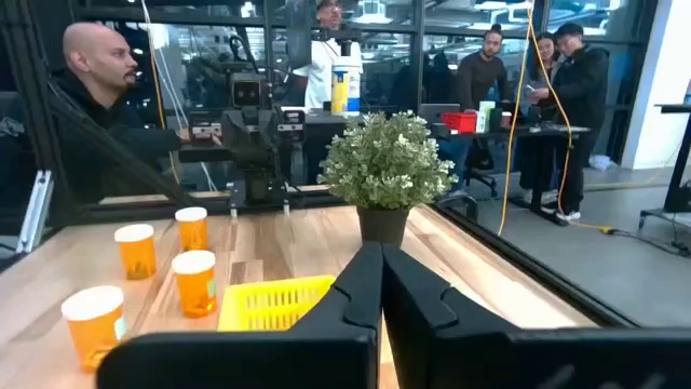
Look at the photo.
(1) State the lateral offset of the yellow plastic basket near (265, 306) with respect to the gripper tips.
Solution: Left: 10.2 centimetres.
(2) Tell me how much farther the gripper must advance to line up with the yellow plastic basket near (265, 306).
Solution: Approximately 20.5 centimetres.
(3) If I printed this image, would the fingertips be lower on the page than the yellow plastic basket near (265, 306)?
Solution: No.
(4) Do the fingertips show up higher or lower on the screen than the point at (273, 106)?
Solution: Lower.
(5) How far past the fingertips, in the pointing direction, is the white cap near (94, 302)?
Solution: Approximately 16.8 centimetres.
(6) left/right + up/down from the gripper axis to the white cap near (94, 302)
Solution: Left: 24.8 centimetres; down: 14.8 centimetres.
